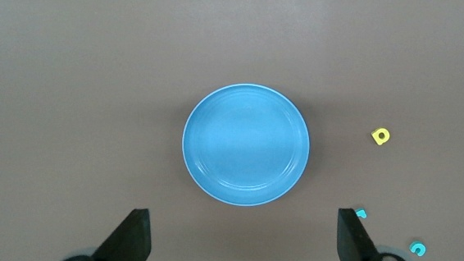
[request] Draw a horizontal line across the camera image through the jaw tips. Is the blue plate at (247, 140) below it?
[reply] no
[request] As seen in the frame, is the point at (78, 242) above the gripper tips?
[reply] no
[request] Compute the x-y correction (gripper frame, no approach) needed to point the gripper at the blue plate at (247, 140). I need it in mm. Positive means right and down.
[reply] (-19, 42)
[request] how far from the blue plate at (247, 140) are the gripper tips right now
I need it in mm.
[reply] 353
